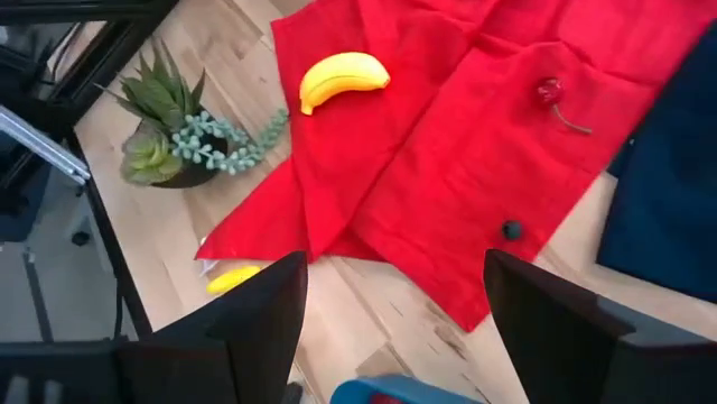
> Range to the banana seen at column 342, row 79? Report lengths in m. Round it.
0.34 metres
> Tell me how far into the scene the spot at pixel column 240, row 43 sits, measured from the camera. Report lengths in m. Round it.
0.44 metres
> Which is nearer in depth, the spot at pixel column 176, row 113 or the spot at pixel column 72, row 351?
the spot at pixel column 72, row 351
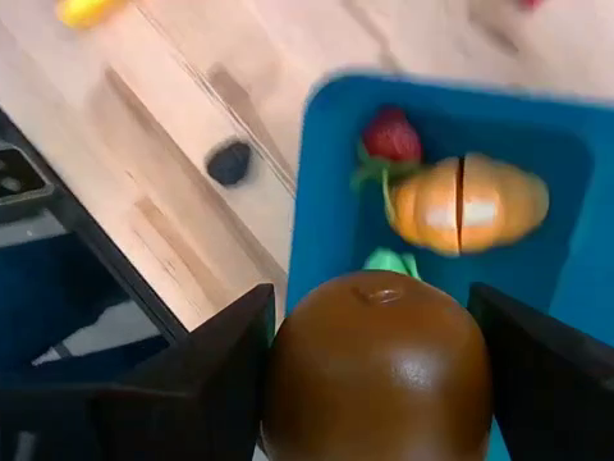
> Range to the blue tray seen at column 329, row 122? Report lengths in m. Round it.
0.17 metres
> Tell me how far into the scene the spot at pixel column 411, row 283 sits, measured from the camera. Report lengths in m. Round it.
0.09 metres
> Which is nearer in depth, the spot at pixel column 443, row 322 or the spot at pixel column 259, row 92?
the spot at pixel column 443, row 322
